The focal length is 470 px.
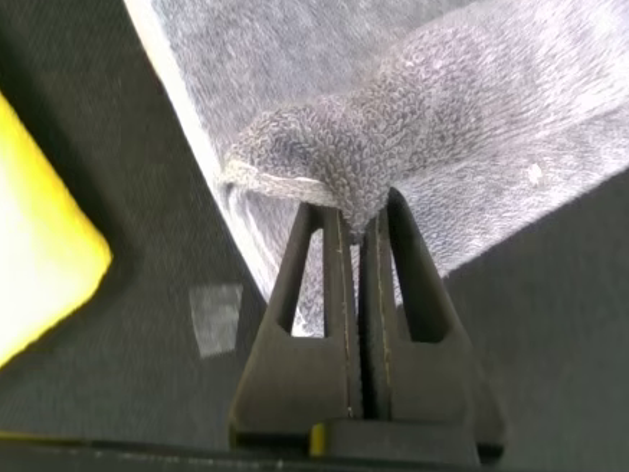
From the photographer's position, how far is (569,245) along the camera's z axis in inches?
8.78

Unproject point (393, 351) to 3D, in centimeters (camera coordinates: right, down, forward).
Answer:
(1.5, 2.2, 8.7)

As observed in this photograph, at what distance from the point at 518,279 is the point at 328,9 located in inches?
5.71

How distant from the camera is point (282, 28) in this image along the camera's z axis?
6.87 inches

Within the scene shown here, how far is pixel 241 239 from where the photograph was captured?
0.174m

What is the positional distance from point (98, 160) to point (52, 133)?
0.058ft

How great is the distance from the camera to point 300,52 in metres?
0.177

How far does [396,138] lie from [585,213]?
14.5 cm

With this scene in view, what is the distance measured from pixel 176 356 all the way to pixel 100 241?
2.22 inches

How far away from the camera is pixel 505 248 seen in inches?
8.43

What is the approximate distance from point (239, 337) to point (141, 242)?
0.054 m

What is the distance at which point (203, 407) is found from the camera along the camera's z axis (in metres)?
0.186

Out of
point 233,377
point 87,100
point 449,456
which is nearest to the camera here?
point 449,456

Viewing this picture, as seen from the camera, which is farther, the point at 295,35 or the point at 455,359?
the point at 295,35

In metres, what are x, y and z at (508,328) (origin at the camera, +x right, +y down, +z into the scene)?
(0.091, 0.043, 0.220)

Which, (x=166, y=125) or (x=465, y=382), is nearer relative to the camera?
(x=465, y=382)

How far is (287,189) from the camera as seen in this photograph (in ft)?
0.403

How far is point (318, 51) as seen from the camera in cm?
17.9

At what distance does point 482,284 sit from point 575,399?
8.4 centimetres

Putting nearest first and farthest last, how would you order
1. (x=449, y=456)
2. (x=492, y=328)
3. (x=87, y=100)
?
(x=449, y=456)
(x=87, y=100)
(x=492, y=328)

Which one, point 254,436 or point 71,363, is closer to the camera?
point 254,436

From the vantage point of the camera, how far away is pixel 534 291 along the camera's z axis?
221 mm

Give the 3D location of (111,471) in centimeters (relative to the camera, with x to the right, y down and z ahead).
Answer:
(-2.3, 2.7, 5.2)
